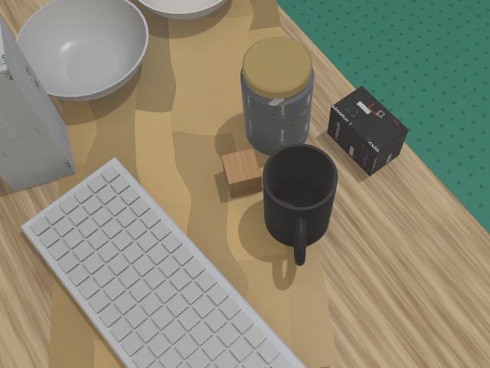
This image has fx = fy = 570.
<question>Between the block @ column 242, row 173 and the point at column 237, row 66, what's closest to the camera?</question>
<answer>the block @ column 242, row 173</answer>
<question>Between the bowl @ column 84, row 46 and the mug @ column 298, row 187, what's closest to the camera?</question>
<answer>the mug</answer>
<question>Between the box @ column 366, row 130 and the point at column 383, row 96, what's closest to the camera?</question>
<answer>the box @ column 366, row 130</answer>
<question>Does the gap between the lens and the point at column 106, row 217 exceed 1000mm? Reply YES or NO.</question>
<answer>NO</answer>
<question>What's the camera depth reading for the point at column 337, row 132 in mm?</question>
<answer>660mm</answer>
